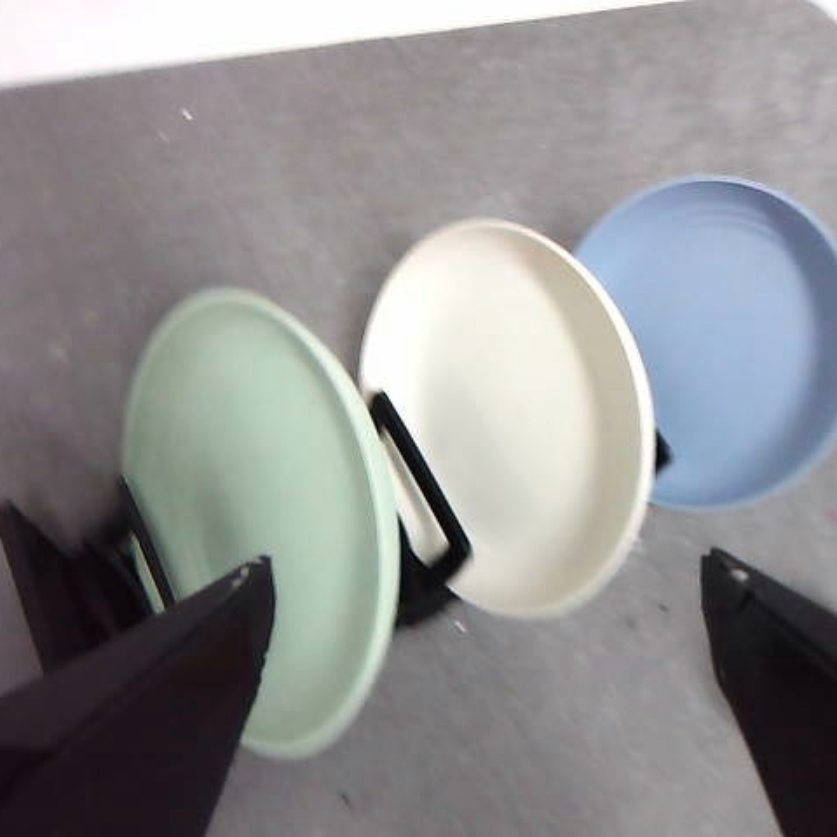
The blue plate seen at (733, 286) lies, in relation to the green plate seen at (253, 452), on the right side of it in the image.
The green plate seen at (253, 452) is the target; the vertical direction the blue plate seen at (733, 286) needs to travel in the image is down.
